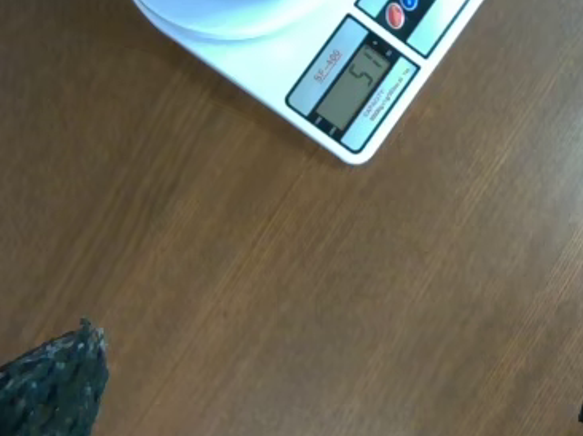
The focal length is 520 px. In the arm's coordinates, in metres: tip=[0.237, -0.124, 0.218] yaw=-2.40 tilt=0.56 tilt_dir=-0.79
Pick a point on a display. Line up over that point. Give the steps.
Display: at (365, 70)
Where the gripper would land: (360, 274)
Gap right in the image ~ 0.002 m
Gap up in the image ~ 0.125 m
Image right, in the arm's axes = (cos(yaw), sin(yaw)) = (cos(-2.40), sin(-2.40)) = (-0.737, -0.675)
Image up, in the arm's axes = (-sin(yaw), cos(yaw)) = (0.675, -0.737)
Move = gap right * image right + gap up * image up = 0.002 * (-0.737, -0.675) + 0.125 * (0.675, -0.737) = (0.083, -0.093) m
Goal = tip + move = (0.237, -0.124) + (0.083, -0.093) = (0.320, -0.217) m
Distance to move = sqrt(0.083**2 + (-0.093)**2) = 0.125 m
Lined up already (within 0.02 m)? 0.125 >= 0.02, so no
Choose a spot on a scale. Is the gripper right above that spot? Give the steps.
Scale: at (330, 45)
Where the gripper would land: (360, 274)
Gap right in the image ~ -0.020 m
Gap up in the image ~ 0.139 m
Image right, in the arm's axes = (cos(yaw), sin(yaw)) = (cos(-2.40), sin(-2.40)) = (-0.737, -0.675)
Image up, in the arm's axes = (-sin(yaw), cos(yaw)) = (0.675, -0.737)
Move = gap right * image right + gap up * image up = -0.020 * (-0.737, -0.675) + 0.139 * (0.675, -0.737) = (0.109, -0.089) m
Goal = tip + move = (0.237, -0.124) + (0.109, -0.089) = (0.346, -0.213) m
Distance to move = sqrt(0.109**2 + (-0.089)**2) = 0.141 m
Lined up (within 0.02 m)? 0.141 >= 0.02, so no
